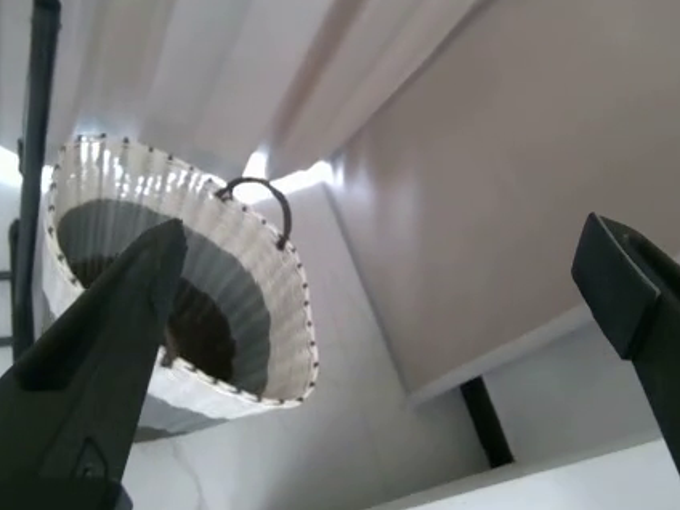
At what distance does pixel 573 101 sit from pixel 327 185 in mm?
830

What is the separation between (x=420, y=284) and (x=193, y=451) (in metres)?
0.720

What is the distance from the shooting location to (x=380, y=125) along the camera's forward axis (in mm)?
1572

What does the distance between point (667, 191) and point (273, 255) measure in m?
0.754

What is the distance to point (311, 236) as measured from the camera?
1519 millimetres

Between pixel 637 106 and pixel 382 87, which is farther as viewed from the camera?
pixel 382 87

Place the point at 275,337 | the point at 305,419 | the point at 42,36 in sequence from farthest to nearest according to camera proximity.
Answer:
1. the point at 305,419
2. the point at 275,337
3. the point at 42,36

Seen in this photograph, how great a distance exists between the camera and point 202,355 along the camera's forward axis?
3.547 ft

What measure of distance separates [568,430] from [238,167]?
1112 mm

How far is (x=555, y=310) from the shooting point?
1141mm

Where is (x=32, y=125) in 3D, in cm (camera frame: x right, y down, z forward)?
(-37.7, -15.9, 62.8)

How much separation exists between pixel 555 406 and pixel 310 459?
2.113 ft

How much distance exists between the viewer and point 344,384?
137.7 cm

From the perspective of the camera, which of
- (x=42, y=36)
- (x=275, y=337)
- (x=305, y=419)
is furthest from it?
(x=305, y=419)

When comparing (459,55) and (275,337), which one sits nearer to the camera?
(275,337)

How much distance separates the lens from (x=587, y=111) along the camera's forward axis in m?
1.086

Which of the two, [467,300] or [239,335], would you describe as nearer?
[239,335]

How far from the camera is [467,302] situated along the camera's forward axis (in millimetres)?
1322

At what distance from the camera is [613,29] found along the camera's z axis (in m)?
1.045

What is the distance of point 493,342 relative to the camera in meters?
1.262

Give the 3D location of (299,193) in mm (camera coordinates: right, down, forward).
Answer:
(-122, -187, 1559)

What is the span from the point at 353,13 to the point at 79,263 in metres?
0.747

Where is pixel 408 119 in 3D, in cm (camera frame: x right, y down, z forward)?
(19.8, -39.2, 148.6)
